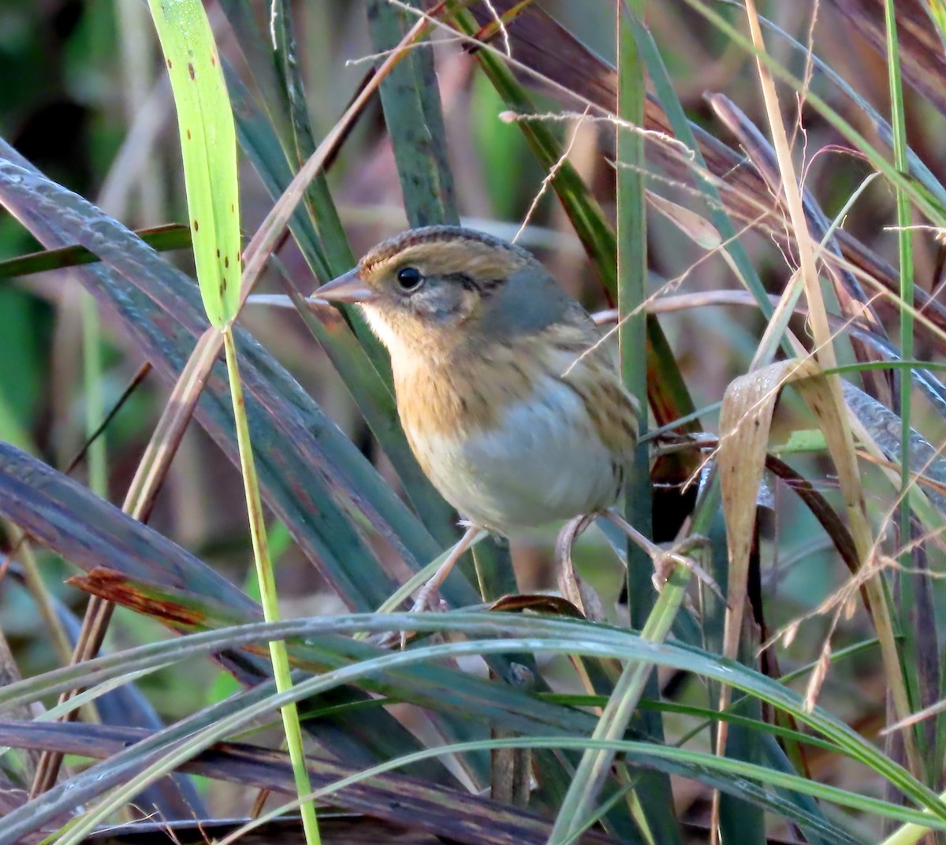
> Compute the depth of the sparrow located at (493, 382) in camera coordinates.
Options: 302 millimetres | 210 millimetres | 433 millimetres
302 millimetres
